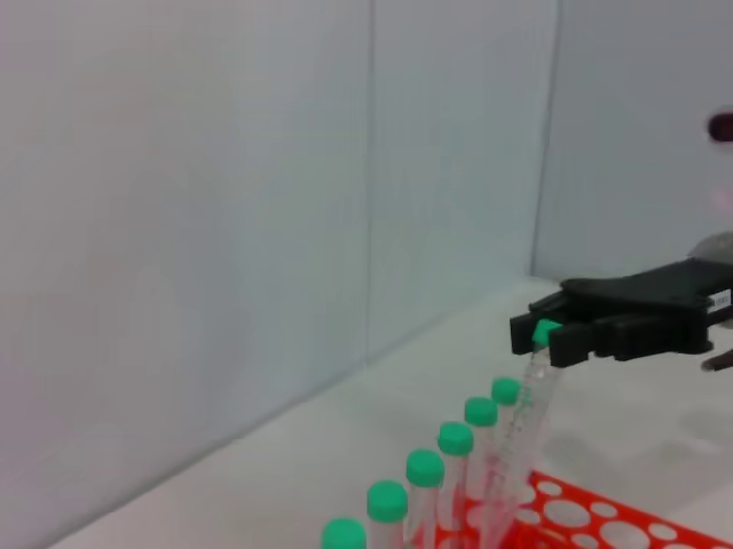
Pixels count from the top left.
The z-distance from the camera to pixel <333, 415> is 64.0 cm.
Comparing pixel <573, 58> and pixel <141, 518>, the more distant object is pixel <573, 58>.
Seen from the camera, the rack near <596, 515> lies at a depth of 44.7 cm.
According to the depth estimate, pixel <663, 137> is 83.3 cm from the camera.
